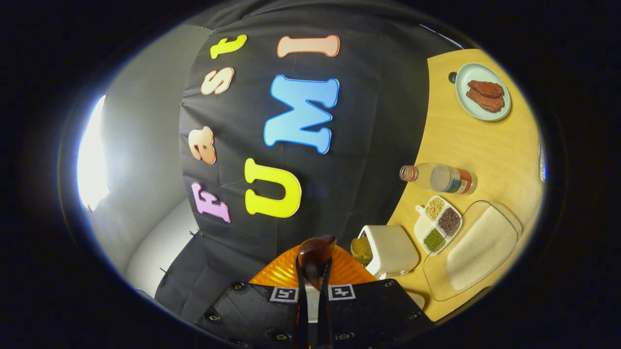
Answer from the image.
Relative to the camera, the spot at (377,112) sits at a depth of 52.5 cm.
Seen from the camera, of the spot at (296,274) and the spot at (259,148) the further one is the spot at (259,148).
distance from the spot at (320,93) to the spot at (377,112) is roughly 23.8 cm
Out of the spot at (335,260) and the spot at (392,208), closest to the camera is the spot at (335,260).
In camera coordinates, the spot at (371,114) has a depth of 53.4 cm.
